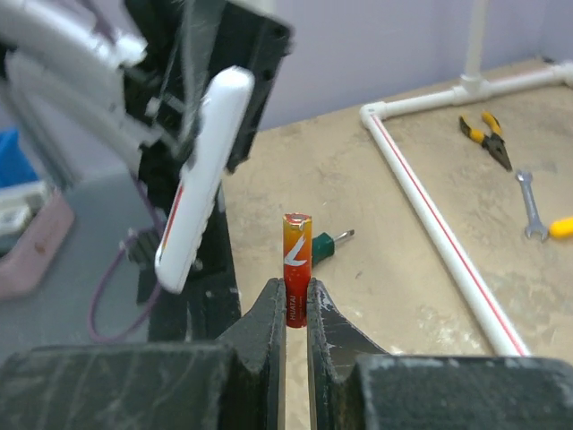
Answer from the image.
How far is the spot at pixel (120, 90) from me, looking through this camera? (in mm) Answer: 405
How far is the spot at pixel (343, 214) from me, looking through this camera? (in mm) Answer: 534
How far is the spot at pixel (466, 22) from me, looking through this camera? (in mm) Answer: 772
How far is the spot at pixel (69, 272) from me, looking through this camera? (in mm) Answer: 560
